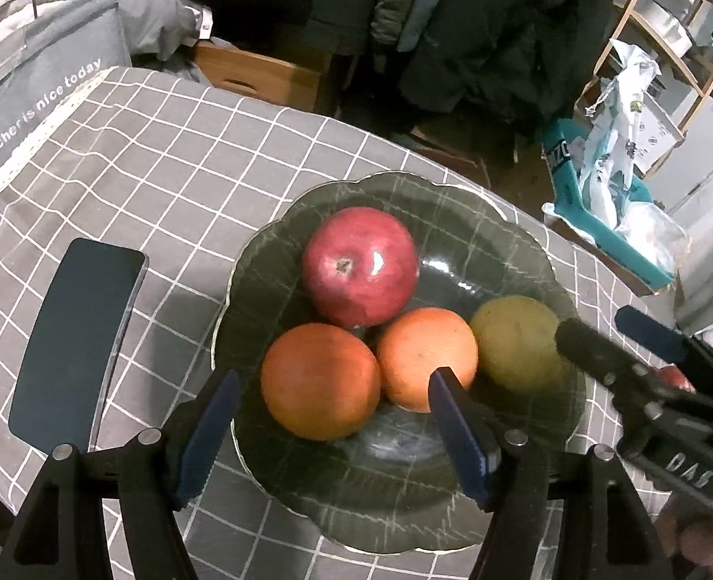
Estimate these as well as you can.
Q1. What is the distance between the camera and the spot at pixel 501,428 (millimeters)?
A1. Around 78 mm.

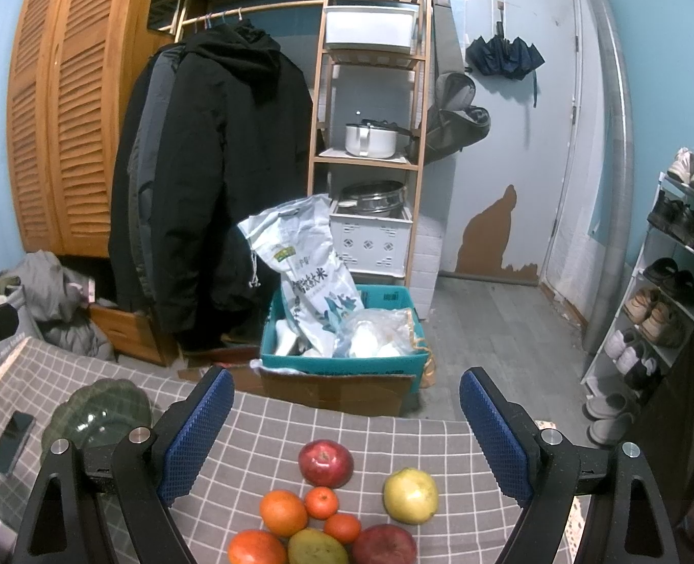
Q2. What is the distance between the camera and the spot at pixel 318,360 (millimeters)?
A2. Around 618 mm.

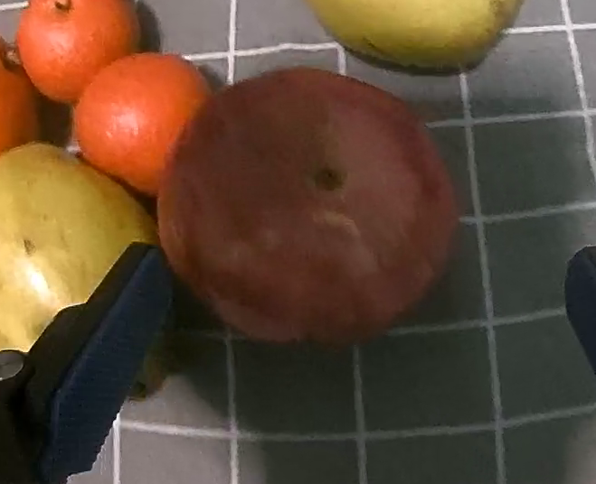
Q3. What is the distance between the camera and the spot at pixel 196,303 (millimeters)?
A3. Around 181 mm.

